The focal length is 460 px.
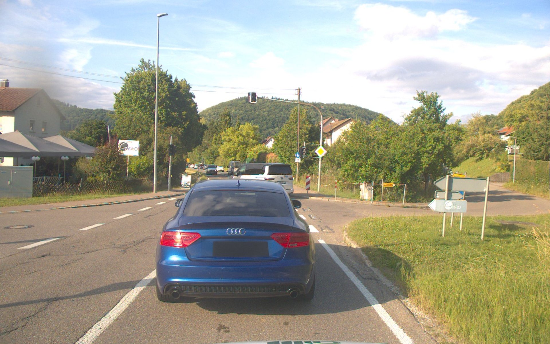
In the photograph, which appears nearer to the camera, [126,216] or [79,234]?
[79,234]

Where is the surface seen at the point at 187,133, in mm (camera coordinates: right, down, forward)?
(-14077, -5272, 71038)

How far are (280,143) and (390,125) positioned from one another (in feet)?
93.3

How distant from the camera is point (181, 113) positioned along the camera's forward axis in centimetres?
6992

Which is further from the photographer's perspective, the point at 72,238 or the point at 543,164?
the point at 543,164

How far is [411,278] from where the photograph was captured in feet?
21.4

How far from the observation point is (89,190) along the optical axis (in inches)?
1031

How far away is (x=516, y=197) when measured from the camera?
33214 millimetres

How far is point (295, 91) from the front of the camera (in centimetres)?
5192

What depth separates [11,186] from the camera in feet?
74.1

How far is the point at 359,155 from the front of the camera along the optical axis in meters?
27.9

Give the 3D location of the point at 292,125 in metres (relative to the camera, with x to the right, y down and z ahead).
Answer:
(1.53, -4.88, 54.59)

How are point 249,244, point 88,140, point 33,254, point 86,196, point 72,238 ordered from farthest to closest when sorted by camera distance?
point 88,140
point 86,196
point 72,238
point 33,254
point 249,244

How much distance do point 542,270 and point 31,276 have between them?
24.1ft

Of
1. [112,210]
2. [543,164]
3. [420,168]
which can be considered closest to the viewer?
[112,210]

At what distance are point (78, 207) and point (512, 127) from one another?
61.1 meters

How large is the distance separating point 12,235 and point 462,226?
1267 cm

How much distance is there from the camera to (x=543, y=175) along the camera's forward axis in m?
38.9

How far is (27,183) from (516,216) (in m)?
22.8

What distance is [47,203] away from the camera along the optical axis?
67.6ft

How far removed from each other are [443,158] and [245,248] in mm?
25857

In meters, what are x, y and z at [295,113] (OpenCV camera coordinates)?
(1.87, -6.24, 54.66)

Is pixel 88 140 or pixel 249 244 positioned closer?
pixel 249 244
